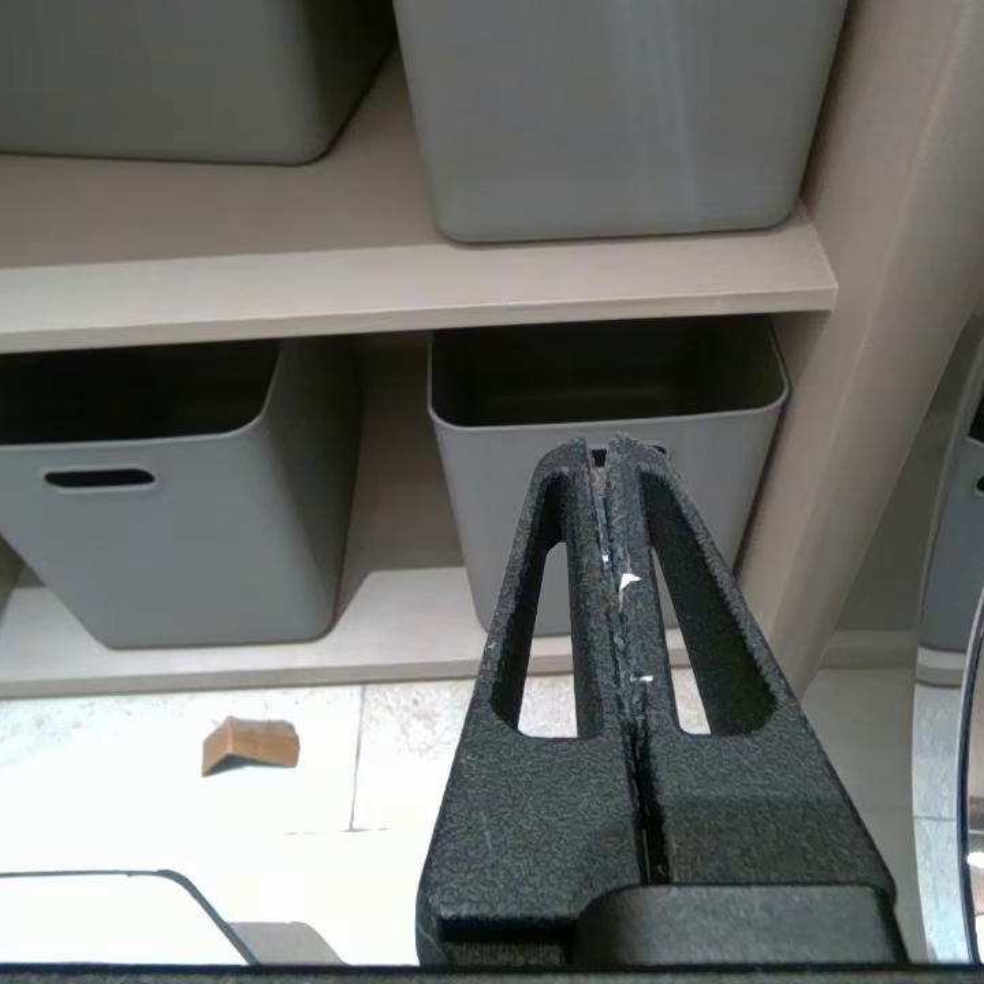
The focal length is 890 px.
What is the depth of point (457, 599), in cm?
87.3
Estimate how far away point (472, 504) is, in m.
0.682
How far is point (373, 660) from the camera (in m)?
0.839
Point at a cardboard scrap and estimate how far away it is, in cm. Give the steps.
Pixel: (246, 742)
Edge pixels: (203, 748), (298, 739)
Size in the image = sqrt((298 - 203)**2 + (748 - 739)**2) = 95 px
True size ~ 8.6 cm
Distance = focal length * true size / size in the image = 890 * 8.6 / 95 = 80.6 cm
